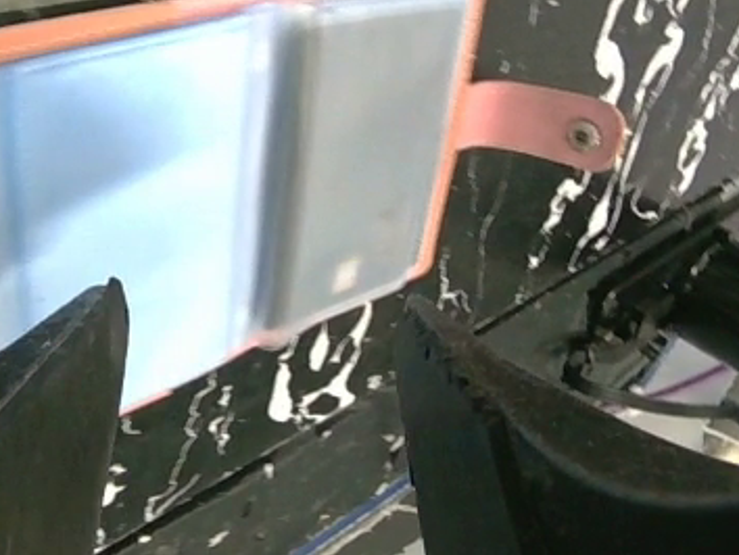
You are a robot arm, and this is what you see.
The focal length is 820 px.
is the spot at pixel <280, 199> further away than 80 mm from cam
Yes
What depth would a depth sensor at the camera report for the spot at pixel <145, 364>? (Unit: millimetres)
195 mm
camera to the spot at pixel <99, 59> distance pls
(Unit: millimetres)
142 mm
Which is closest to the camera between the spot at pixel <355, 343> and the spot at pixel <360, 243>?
The spot at pixel <360, 243>
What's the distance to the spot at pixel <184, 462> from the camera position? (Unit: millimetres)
243 mm
